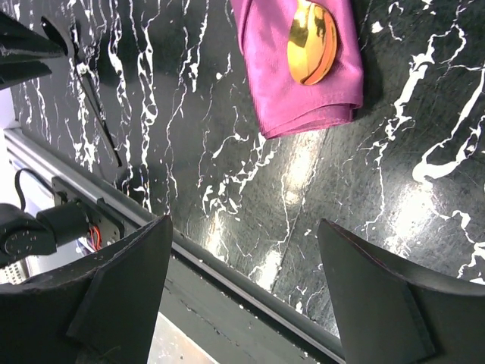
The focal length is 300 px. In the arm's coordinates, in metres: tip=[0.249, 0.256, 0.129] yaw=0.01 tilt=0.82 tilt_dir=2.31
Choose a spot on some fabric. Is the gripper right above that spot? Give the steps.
Fabric: pixel (290, 108)
Going straight down, the gripper lands at: (327, 173)
Offset right in the image ≈ -0.019 m
Offset up in the image ≈ 0.053 m
Image right, in the arm's axes = (cos(yaw), sin(yaw)) = (cos(0.01), sin(0.01)) = (1.000, 0.010)
Image up, in the arm's axes = (-sin(yaw), cos(yaw)) = (-0.010, 1.000)
Move = offset right × image right + offset up × image up = -0.019 × (1.000, 0.010) + 0.053 × (-0.010, 1.000) = (-0.020, 0.053) m
Goal = tip + move = (0.249, 0.256) + (-0.020, 0.053) = (0.229, 0.309) m
Length of the move = √((-0.020)² + 0.053²) = 0.057 m
Lined up (within 0.02 m)? 0.057 ≥ 0.02, so no
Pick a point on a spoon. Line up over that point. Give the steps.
Spoon: pixel (312, 39)
Going straight down, the gripper lands at: (327, 173)
Offset right in the image ≈ -0.004 m
Offset up in the image ≈ 0.096 m
Image right, in the arm's axes = (cos(yaw), sin(yaw)) = (cos(0.01), sin(0.01)) = (1.000, 0.010)
Image up, in the arm's axes = (-sin(yaw), cos(yaw)) = (-0.010, 1.000)
Move = offset right × image right + offset up × image up = -0.004 × (1.000, 0.010) + 0.096 × (-0.010, 1.000) = (-0.005, 0.096) m
Goal = tip + move = (0.249, 0.256) + (-0.005, 0.096) = (0.244, 0.352) m
Length of the move = √((-0.005)² + 0.096²) = 0.096 m
Lined up before moving (within 0.02 m)? 0.096 ≥ 0.02, so no
